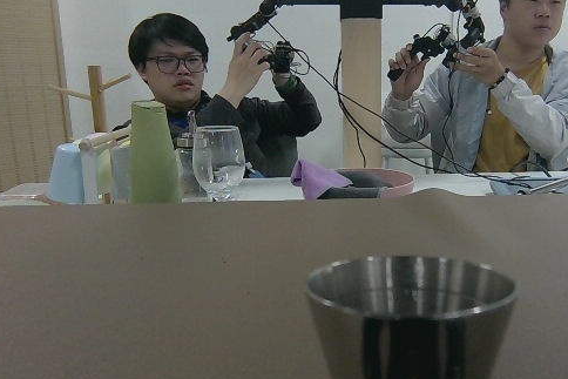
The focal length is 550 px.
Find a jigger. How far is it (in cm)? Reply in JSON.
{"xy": [410, 356], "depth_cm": 14.6}
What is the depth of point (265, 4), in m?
1.30
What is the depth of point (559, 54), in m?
1.60
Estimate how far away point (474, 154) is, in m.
1.68
